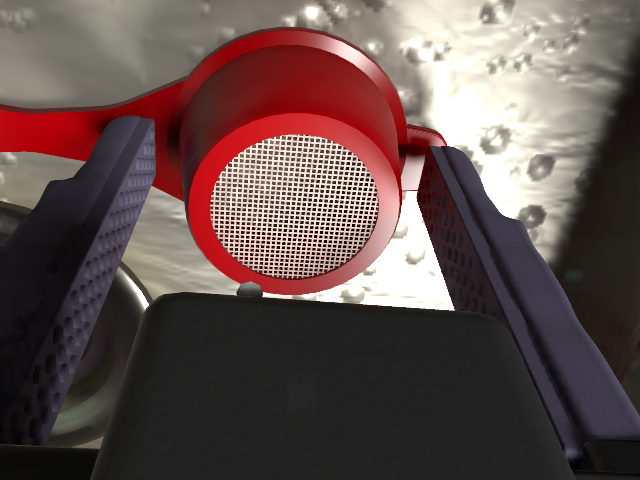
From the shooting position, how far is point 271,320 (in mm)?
48

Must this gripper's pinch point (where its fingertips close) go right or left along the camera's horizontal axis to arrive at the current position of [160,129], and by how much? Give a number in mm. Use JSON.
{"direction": "left", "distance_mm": 36}

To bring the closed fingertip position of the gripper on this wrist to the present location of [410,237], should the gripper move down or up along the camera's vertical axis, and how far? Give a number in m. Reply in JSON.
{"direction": "down", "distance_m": 0.021}

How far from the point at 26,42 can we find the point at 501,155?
0.448 ft

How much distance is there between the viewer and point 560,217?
0.661 feet

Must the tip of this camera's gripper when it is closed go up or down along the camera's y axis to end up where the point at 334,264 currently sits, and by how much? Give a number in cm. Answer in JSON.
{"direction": "down", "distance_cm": 2.8}

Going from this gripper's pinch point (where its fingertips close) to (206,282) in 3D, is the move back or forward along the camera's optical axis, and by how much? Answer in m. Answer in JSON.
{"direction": "forward", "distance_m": 0.037}

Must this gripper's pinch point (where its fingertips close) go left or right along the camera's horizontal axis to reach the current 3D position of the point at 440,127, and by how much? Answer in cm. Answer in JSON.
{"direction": "right", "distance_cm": 4.3}

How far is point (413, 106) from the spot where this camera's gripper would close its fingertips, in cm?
3.9

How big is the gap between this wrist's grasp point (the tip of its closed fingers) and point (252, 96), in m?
0.030

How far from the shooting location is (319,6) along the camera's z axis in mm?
158

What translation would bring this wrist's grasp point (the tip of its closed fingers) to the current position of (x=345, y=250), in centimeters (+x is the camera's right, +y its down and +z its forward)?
(1.5, 2.5, 0.7)

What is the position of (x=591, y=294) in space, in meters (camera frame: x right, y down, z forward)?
(0.099, 0.020, 0.222)

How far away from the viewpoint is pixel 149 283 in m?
0.202

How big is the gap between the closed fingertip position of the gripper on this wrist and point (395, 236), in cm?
5.1

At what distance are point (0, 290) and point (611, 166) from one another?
0.573 ft

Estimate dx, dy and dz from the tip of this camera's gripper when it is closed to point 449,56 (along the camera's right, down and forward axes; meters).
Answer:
(0.044, -0.029, 0.001)

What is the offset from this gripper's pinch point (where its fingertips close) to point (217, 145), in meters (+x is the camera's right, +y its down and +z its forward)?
(-0.015, 0.001, -0.030)

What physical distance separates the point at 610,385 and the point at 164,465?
3.11 inches

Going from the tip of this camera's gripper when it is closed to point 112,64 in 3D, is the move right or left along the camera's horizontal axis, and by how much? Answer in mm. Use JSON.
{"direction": "left", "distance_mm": 47}
